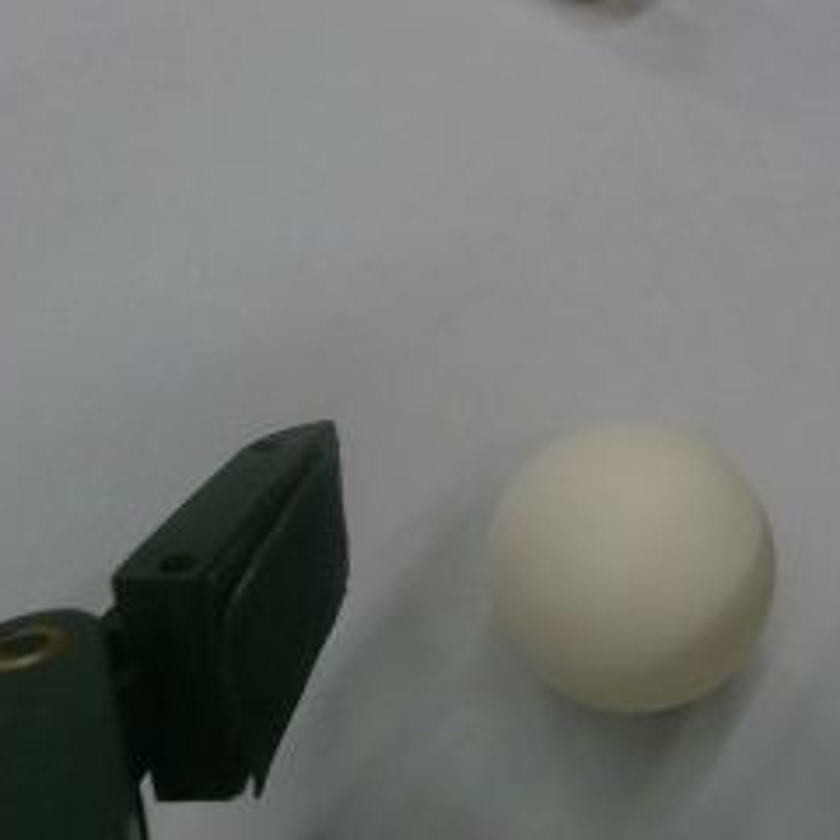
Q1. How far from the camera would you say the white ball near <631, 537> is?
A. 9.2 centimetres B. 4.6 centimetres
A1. A.

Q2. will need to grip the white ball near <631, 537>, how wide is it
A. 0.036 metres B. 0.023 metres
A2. A.

